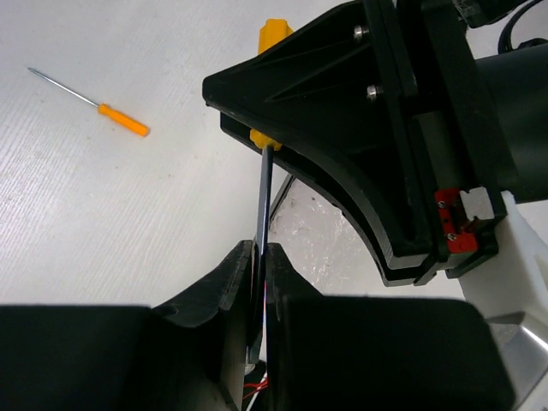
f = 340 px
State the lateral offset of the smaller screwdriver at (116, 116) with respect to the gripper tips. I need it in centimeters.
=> left: 15.3 centimeters
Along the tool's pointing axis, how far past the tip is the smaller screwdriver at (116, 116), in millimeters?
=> ~208 millimeters
